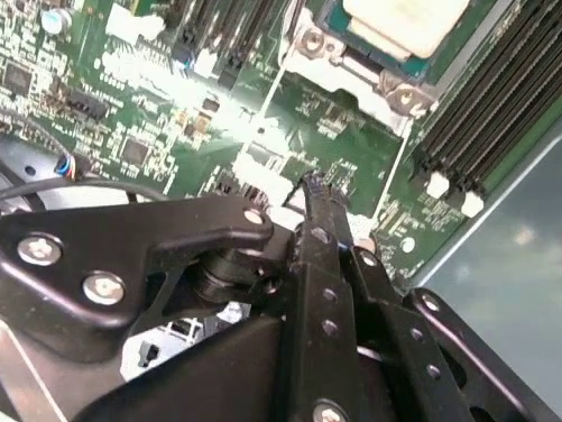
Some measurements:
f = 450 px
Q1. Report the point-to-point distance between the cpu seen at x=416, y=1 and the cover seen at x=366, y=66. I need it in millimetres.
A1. 30

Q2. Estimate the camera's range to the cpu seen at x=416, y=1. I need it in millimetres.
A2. 172

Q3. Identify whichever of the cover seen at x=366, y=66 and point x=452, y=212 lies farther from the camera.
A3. point x=452, y=212

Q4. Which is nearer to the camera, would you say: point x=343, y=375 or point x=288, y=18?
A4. point x=343, y=375

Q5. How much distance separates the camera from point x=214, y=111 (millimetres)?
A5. 205

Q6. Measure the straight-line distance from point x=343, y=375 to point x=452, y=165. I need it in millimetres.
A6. 161

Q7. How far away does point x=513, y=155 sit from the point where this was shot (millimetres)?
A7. 208

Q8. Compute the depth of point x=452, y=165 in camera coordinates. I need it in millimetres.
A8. 208

